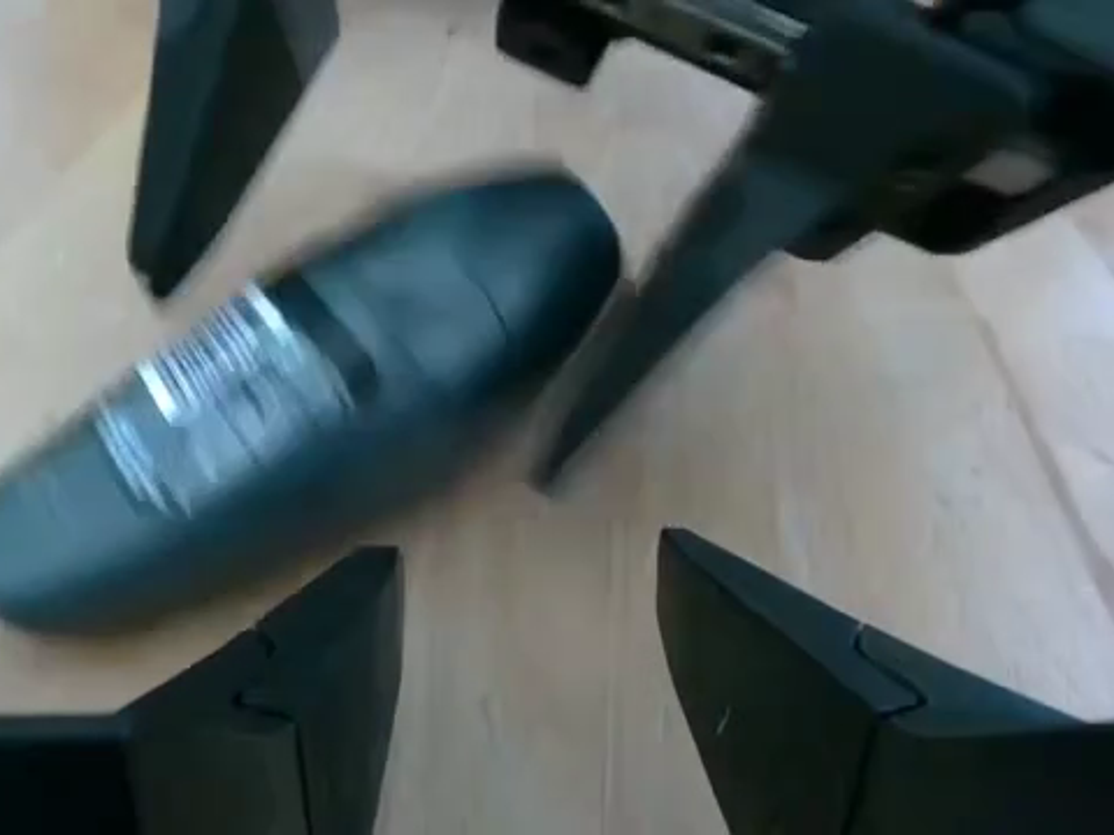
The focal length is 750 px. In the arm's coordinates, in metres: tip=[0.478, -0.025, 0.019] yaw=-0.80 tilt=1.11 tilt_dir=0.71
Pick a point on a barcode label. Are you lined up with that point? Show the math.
Barcode label: pixel (288, 397)
Where the gripper would land if lowered straight down: (510, 605)
Gap right in the picture ~ -0.036 m
Gap up in the picture ~ 0.017 m
Picture right, in the arm's axes = (cos(yaw), sin(yaw)) = (cos(-0.80), sin(-0.80)) = (0.697, -0.717)
Picture up, in the arm's axes = (-sin(yaw), cos(yaw)) = (0.717, 0.697)
Move = gap right * picture right + gap up * picture up = -0.036 * (0.697, -0.717) + 0.017 * (0.717, 0.697) = (-0.013, 0.038) m
Target = tip + move = (0.478, -0.025) + (-0.013, 0.038) = (0.465, 0.013) m
Distance to move = sqrt((-0.013)**2 + 0.038**2) = 0.040 m
Lined up (within 0.02 m)? 0.040 >= 0.02, so no
